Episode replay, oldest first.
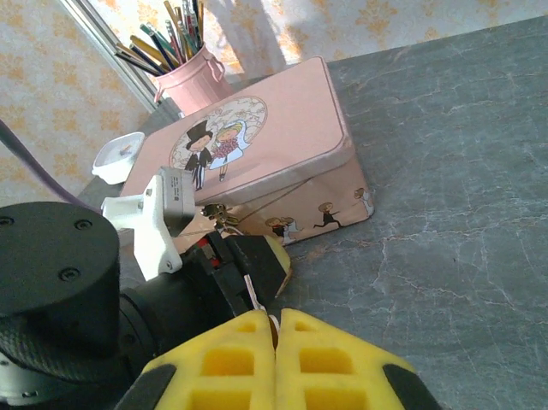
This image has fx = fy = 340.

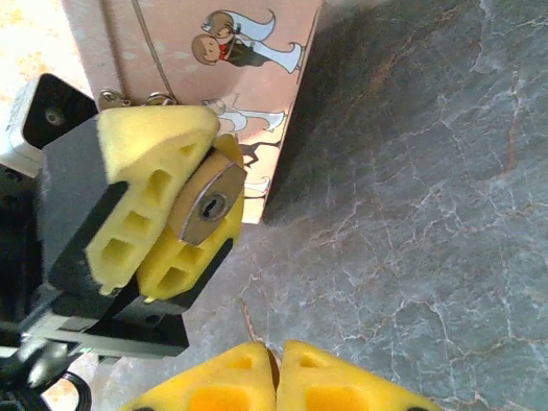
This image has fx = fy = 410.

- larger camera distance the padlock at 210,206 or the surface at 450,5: The surface at 450,5
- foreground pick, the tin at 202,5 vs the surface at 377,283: The tin at 202,5
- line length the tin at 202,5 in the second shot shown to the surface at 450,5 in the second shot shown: 12.6 cm
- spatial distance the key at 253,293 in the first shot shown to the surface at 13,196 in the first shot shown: 63.4 cm
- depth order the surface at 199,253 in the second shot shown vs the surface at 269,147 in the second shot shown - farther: The surface at 269,147 in the second shot shown
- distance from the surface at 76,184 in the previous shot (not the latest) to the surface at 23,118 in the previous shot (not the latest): 15.4 cm
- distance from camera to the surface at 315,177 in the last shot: 24.7 cm
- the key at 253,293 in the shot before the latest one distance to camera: 21.7 cm
